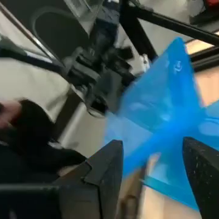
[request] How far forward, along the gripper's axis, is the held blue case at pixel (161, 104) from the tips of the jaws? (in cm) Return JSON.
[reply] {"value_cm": 11.6}
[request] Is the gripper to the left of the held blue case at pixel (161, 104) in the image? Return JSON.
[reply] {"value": true}
